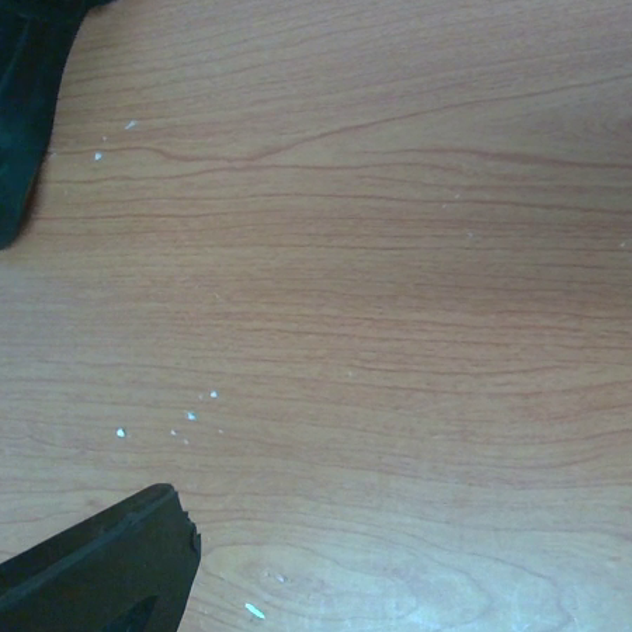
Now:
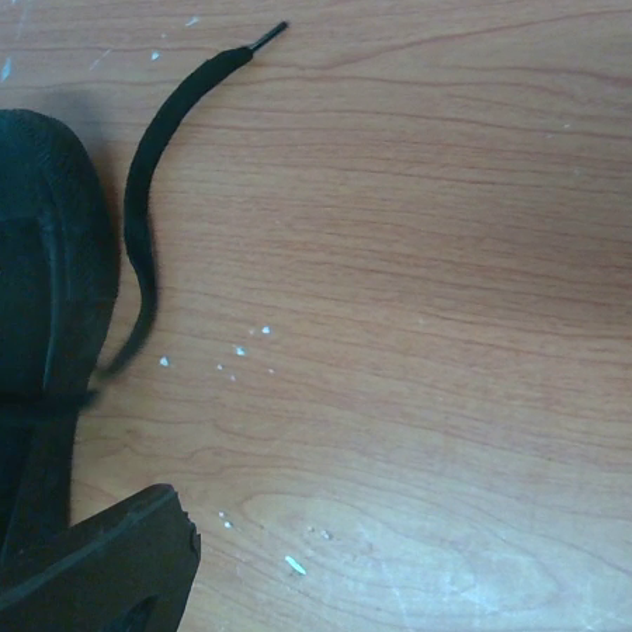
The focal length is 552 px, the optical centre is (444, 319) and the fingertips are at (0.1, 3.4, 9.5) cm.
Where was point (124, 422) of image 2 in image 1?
[85, 494]
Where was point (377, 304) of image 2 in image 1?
[310, 361]
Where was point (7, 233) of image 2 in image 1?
out of view
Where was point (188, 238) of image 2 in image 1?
[137, 316]
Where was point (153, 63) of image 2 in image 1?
[96, 163]
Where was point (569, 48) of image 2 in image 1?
[454, 131]
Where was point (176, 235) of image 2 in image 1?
[126, 315]
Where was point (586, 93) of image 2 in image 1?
[471, 167]
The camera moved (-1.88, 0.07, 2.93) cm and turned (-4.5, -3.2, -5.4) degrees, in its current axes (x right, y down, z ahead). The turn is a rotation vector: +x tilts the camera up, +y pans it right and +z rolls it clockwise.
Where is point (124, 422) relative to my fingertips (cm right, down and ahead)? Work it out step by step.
Match in image 1: (85, 494)
Lens distortion: small, but the parallax is too slight for a reliable depth
Estimated depth ≈ 25.1 cm
Right of the camera ≈ -14.7 cm
Down from the camera ≈ 4.7 cm
Offset = (right, down, depth) − fingertips = (-14.7, 4.7, 25.1) − (0.1, 3.4, 9.5) = (-14.8, 1.3, 15.6) cm
Between the fingers? no
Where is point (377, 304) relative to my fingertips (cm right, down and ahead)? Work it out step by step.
Match in image 1: (310, 361)
Lens distortion: small
Without the rotation = (310, 361) rotated by (4.5, 3.2, 5.4) degrees = (341, 306)
Parallax in x = 341 − 377 = -36 px
Pixels from centre = 341 − 444 = -103 px
Depth = (focal length × move right − pixels from centre × move ahead) / parallax = (552 × (-1.88) − (-103) × 2.93) / (-36) = (-1037.76 − (-301.79)) / (-36) = -735.97 / (-36) = 20.4 cm
Right of the camera = (x − centre x) × depth / focal length = (377 − 444) × 20.4 / 552 = -2.5 cm
Down from the camera = (y − centre y) × depth / focal length = (304 − 319) × 20.4 / 552 = -0.6 cm
Offset = (right, down, depth) − fingertips = (-2.5, -0.6, 20.4) − (0.1, 3.4, 9.5) = (-2.6, -4.0, 10.9) cm
Between the fingers? no
